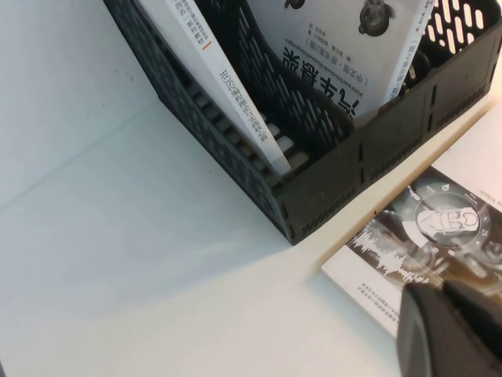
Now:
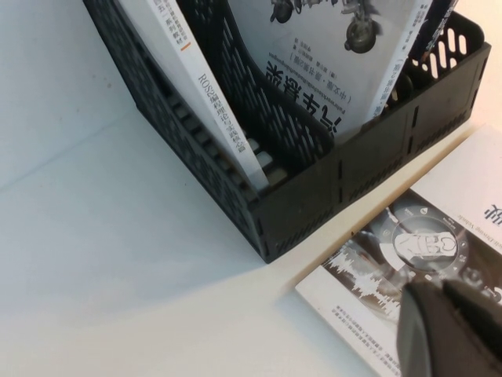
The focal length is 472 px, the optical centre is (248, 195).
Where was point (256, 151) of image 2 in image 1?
[277, 136]
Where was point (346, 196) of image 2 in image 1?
[367, 177]
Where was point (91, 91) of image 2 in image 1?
[114, 86]
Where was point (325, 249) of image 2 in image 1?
[349, 229]
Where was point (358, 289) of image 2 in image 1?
[383, 266]
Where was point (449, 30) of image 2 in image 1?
[465, 5]
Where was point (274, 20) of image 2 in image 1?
[289, 6]
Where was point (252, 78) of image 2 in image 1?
[270, 65]
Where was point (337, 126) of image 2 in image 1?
[355, 109]
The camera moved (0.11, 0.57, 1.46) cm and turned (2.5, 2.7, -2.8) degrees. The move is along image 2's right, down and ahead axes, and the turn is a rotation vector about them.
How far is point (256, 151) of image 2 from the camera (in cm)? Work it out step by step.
Same point in image 1: (277, 136)
Lens distortion: small
With the camera's turn undone = (277, 136) rotated by (-2.5, -2.7, 2.8) degrees = (257, 158)
Disparity in y = 158 − 151 = 7 px, too small to triangulate
Depth ≈ 48.3 cm
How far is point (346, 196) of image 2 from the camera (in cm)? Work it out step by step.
Same point in image 1: (367, 177)
Lens distortion: small
With the camera's turn undone = (367, 177) rotated by (-2.5, -2.7, 2.8) degrees = (344, 203)
Disparity in y = 203 − 196 = 7 px, too small to triangulate
Depth ≈ 41.9 cm
